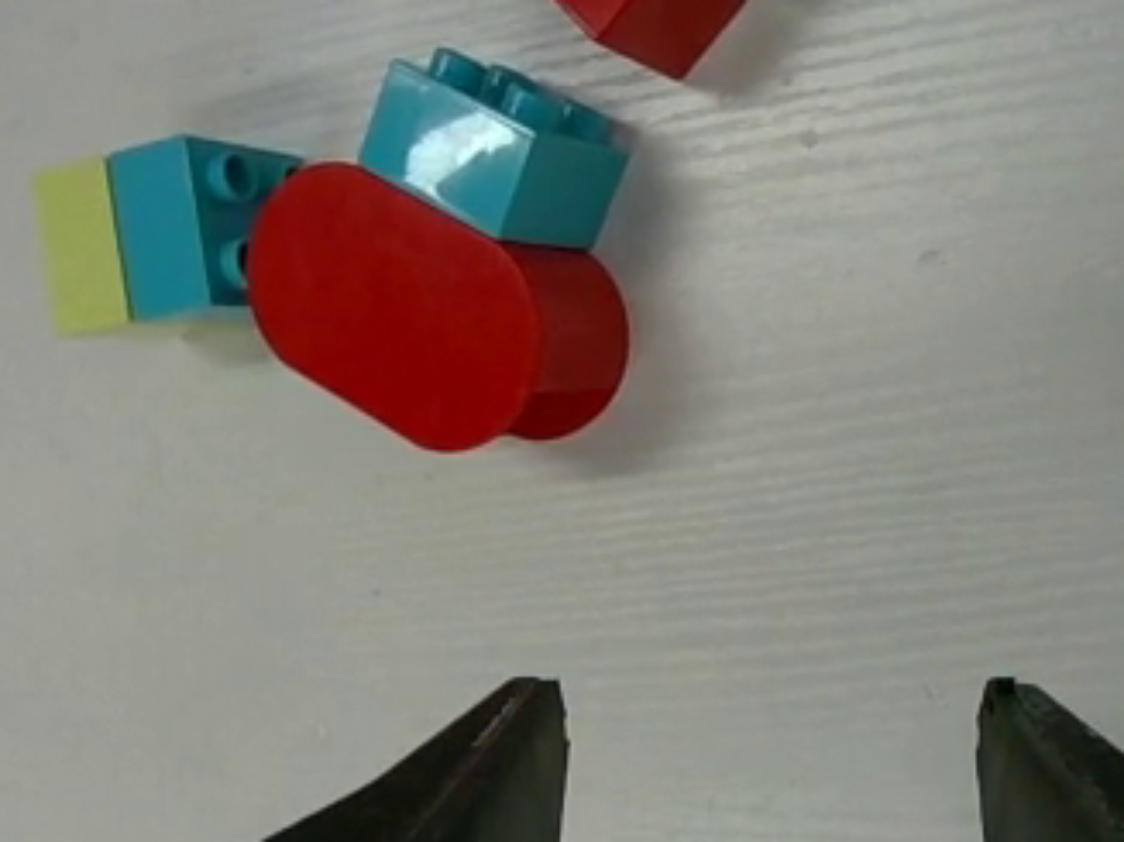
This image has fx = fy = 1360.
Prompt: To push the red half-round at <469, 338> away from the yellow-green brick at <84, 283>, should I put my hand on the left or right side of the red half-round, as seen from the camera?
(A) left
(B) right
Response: (A) left

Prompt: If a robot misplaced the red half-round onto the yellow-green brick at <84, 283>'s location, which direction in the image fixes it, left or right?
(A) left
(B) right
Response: (B) right

